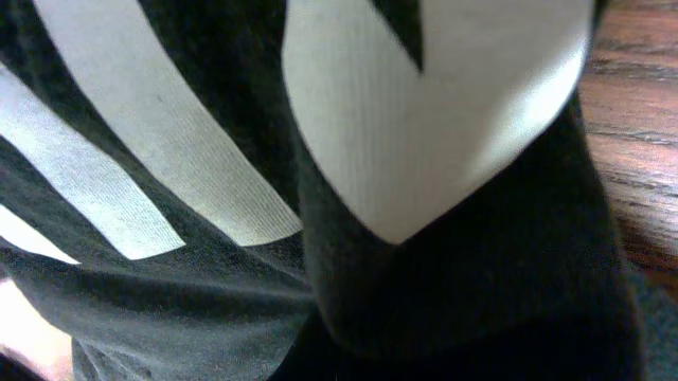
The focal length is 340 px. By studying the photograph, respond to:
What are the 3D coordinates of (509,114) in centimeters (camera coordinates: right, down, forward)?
(3.3, -1.4, 6.5)

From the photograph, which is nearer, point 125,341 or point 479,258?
point 479,258

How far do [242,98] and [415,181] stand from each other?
0.156ft

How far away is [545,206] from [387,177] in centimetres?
3.6

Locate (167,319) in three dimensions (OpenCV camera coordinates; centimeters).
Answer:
(-7.2, 5.5, 14.6)

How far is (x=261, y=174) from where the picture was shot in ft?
0.31

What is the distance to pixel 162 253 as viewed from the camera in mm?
122

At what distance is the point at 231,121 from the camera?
0.09m

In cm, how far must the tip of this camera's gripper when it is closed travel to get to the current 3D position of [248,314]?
5.2

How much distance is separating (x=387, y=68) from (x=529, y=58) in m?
0.03

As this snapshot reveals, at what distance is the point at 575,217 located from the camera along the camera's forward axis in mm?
73

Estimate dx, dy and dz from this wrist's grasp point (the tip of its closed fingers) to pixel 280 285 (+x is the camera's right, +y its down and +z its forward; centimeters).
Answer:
(-1.9, -0.1, 2.5)

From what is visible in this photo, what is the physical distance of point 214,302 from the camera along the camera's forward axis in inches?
5.32

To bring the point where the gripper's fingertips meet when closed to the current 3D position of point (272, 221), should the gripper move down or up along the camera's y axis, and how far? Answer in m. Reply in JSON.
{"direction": "up", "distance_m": 0.025}

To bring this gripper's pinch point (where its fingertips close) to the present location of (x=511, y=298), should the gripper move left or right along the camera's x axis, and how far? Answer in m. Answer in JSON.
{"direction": "right", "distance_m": 0.035}

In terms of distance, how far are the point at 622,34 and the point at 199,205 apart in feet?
0.35

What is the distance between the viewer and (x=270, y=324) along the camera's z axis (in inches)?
5.14

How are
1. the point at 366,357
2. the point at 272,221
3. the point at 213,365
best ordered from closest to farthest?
the point at 366,357, the point at 272,221, the point at 213,365

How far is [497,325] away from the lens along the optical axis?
0.218 feet

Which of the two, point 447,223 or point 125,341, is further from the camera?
point 125,341

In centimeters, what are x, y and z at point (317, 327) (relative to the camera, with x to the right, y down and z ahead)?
(-0.4, 2.9, 7.2)

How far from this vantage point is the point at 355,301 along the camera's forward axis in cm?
7.6

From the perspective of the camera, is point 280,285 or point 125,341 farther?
point 125,341

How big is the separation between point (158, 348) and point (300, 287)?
89 millimetres

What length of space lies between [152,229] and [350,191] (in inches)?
3.21

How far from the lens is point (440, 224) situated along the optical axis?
80 mm

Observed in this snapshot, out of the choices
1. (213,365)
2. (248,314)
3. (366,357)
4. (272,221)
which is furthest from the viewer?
(213,365)
